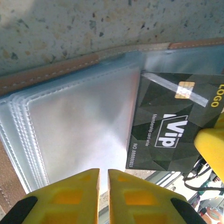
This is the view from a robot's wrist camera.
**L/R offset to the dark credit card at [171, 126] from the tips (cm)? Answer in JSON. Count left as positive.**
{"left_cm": -4.4}

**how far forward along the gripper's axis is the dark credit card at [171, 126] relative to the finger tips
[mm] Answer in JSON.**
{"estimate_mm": 34}

